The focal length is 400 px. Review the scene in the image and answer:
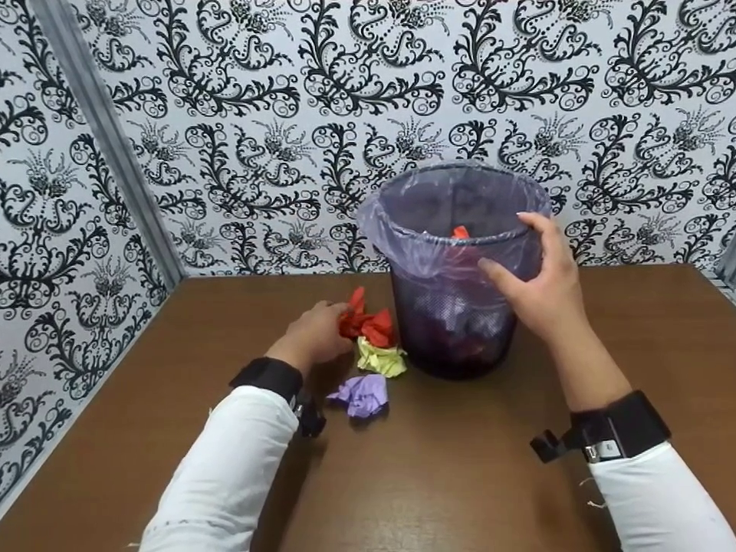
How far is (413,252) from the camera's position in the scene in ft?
1.522

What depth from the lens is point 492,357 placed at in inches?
24.04

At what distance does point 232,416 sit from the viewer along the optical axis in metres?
0.424

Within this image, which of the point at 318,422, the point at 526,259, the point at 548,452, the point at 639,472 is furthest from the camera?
the point at 318,422

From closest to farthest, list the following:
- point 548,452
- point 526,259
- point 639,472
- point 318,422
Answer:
point 639,472, point 548,452, point 526,259, point 318,422

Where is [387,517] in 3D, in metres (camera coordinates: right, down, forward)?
(0.024, 0.281, 0.469)

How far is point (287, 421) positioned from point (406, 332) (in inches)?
9.56

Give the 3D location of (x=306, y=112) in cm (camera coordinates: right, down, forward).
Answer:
(-10.3, -27.6, 68.7)

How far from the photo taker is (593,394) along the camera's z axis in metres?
0.384

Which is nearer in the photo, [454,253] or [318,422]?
[454,253]

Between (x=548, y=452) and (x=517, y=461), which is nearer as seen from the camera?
(x=548, y=452)

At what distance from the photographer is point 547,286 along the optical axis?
0.417 m

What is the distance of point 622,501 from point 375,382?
0.325 meters

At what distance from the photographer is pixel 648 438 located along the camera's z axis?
0.363m

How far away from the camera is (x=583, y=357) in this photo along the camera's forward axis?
1.279 feet

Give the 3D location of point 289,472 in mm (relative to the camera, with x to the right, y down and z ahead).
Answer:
(-100, 253, 531)

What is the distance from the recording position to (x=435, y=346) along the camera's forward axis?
59.8 cm

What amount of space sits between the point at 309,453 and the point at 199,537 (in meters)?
0.221

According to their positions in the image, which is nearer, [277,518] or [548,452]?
[548,452]

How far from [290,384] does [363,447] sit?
14.1 centimetres

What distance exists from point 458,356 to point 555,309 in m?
0.215

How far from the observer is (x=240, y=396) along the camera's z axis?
0.451m

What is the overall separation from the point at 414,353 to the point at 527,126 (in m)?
0.425
